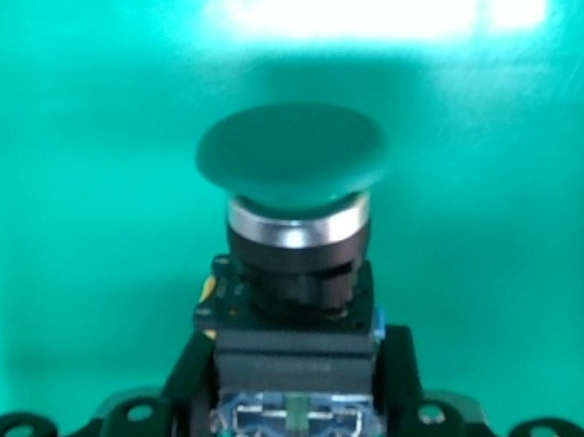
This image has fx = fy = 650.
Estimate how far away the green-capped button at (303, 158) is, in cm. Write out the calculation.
Physical size ≈ 3.9 cm
Edges: (197, 158), (384, 158)
Size in pixels = 384 − 197 = 187 px
Depth = focal length × physical size ÷ size in pixels = 650 × 3.9 ÷ 187 = 13.6 cm
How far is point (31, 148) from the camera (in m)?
0.210
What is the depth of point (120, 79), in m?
0.207
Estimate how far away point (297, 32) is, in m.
0.205
